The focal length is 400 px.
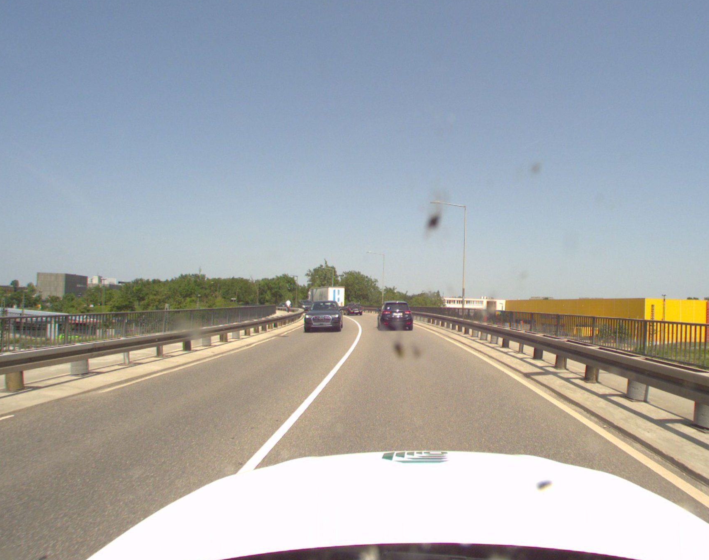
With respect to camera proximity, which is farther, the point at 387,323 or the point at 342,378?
the point at 387,323

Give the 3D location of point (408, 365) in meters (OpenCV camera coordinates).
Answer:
(1.35, 2.04, 9.55)

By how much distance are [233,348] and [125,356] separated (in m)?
4.24

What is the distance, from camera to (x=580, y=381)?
21.4 ft

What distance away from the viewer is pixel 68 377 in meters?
8.54

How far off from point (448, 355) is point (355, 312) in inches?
1328

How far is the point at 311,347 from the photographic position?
14.4m

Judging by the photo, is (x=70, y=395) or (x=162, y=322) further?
(x=162, y=322)

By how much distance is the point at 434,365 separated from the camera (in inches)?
363

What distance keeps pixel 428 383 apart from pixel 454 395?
107 centimetres

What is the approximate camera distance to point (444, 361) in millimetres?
10026

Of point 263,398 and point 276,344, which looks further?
point 276,344

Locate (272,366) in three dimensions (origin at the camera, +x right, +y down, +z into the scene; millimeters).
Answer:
(-1893, 2074, 9956)

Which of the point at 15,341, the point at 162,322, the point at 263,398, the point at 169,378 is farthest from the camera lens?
the point at 162,322

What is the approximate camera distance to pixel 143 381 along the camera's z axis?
850 centimetres

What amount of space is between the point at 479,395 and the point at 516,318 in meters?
13.2

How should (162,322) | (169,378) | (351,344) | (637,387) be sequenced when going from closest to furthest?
(637,387) → (169,378) → (351,344) → (162,322)

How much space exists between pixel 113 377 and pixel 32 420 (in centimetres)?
285

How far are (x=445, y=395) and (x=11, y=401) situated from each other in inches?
261

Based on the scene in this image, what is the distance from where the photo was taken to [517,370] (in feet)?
26.8

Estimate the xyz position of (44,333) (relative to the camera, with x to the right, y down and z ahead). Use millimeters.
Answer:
(-7715, 1368, 11311)

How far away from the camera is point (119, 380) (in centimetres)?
857

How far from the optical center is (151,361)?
10.7m
